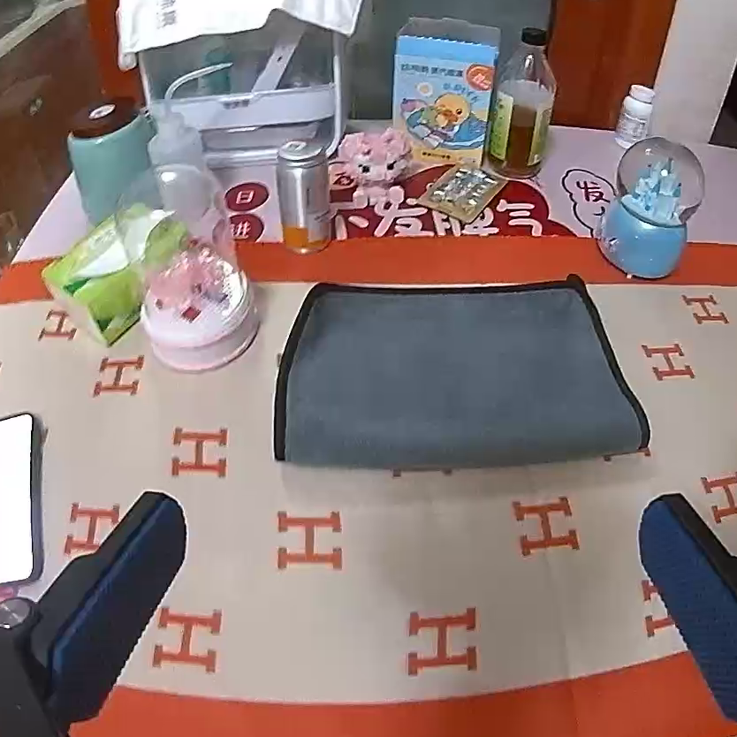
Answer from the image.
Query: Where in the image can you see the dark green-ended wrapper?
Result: This photo doesn't show any dark green-ended wrapper.
